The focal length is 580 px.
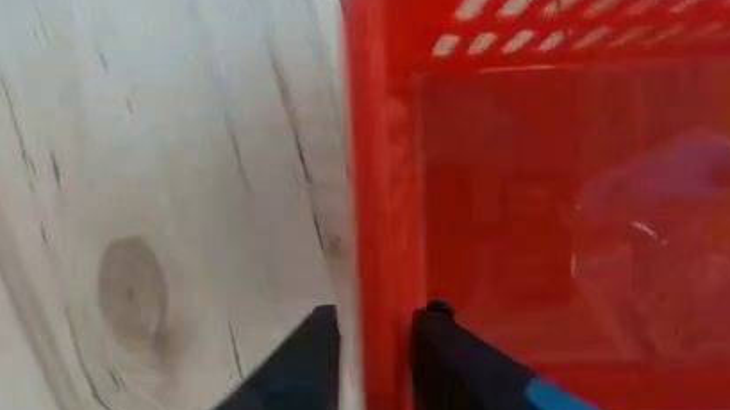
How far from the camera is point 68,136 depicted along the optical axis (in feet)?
0.423

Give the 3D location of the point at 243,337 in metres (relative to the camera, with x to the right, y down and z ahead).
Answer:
(-0.030, 0.033, 0.139)

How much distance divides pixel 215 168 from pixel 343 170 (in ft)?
0.098

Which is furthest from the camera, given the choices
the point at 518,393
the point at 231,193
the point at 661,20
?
the point at 231,193

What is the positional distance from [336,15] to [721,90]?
8.5cm

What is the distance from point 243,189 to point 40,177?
0.157ft

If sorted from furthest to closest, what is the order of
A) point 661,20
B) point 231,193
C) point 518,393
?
point 231,193, point 661,20, point 518,393

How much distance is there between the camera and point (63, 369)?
0.452 ft

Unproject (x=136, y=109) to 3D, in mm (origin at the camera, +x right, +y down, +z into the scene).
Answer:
(-52, -22, 129)

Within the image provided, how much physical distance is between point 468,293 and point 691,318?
5.3 cm

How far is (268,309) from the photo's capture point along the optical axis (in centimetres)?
13.9

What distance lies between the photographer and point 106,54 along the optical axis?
0.416 ft

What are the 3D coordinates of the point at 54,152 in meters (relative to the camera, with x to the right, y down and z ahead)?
(-0.072, -0.012, 0.129)

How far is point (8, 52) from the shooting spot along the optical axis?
0.411ft

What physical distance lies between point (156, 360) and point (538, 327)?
0.305 feet

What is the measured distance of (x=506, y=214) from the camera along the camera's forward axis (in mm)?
134

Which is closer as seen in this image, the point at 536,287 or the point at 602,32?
the point at 602,32

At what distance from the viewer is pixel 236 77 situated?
130 mm

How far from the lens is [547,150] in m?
0.132

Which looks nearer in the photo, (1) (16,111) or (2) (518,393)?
(2) (518,393)

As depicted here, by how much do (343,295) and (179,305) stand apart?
40 mm

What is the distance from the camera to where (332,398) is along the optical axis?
0.074m
